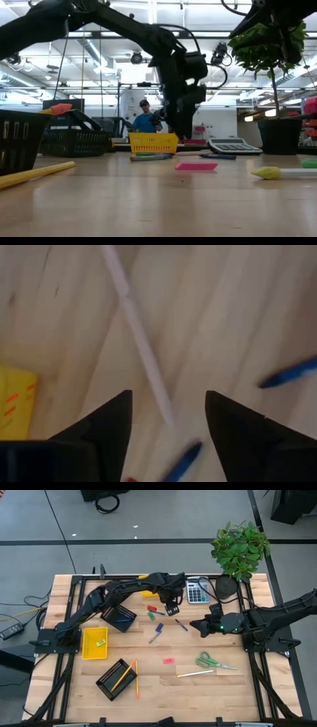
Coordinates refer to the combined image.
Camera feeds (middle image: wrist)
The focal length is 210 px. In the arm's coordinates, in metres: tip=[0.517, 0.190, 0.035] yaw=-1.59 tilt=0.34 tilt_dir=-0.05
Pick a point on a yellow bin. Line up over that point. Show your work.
Yellow bin: pixel (6, 396)
Going straight down, the gripper lands at: (167, 392)
Offset right in the image ≈ -0.076 m
Offset up in the image ≈ 0.006 m
Image right, in the arm's axes = (cos(yaw), sin(yaw)) = (cos(-1.59), sin(-1.59)) = (-0.019, -1.000)
Image up, in the arm's axes = (-sin(yaw), cos(yaw)) = (1.000, -0.019)
Move = offset right × image right + offset up × image up = -0.076 × (-0.019, -1.000) + 0.006 × (1.000, -0.019) = (0.007, 0.076) m
Target = tip + move = (0.517, 0.190) + (0.007, 0.076) = (0.524, 0.266) m
Distance to move = √(0.007² + 0.076²) = 0.076 m
Lined up already (within 0.02 m)? 0.076 ≥ 0.02, so no
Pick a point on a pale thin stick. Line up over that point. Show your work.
Pale thin stick: pixel (138, 330)
Going straight down, the gripper lands at: (167, 392)
Offset right in the image ≈ -0.020 m
Offset up in the image ≈ 0.042 m
Image right, in the arm's axes = (cos(yaw), sin(yaw)) = (cos(-1.59), sin(-1.59)) = (-0.019, -1.000)
Image up, in the arm's axes = (-sin(yaw), cos(yaw)) = (1.000, -0.019)
Move = offset right × image right + offset up × image up = -0.020 × (-0.019, -1.000) + 0.042 × (1.000, -0.019) = (0.042, 0.019) m
Target = tip + move = (0.517, 0.190) + (0.042, 0.019) = (0.559, 0.209) m
Distance to move = √(0.042² + 0.019²) = 0.046 m
Lined up already (within 0.02 m)? 0.046 ≥ 0.02, so no
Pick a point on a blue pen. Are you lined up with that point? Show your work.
Blue pen: pixel (310, 364)
Going straight down, the gripper lands at: (167, 392)
Offset right in the image ≈ 0.098 m
Offset up in the image ≈ 0.019 m
Image right, in the arm's axes = (cos(yaw), sin(yaw)) = (cos(-1.59), sin(-1.59)) = (-0.019, -1.000)
Image up, in the arm's axes = (-sin(yaw), cos(yaw)) = (1.000, -0.019)
Move = offset right × image right + offset up × image up = 0.098 × (-0.019, -1.000) + 0.019 × (1.000, -0.019) = (0.017, -0.098) m
Target = tip + move = (0.517, 0.190) + (0.017, -0.098) = (0.534, 0.092) m
Distance to move = √(0.017² + (-0.098)²) = 0.099 m
Lined up (within 0.02 m)? 0.099 ≥ 0.02, so no
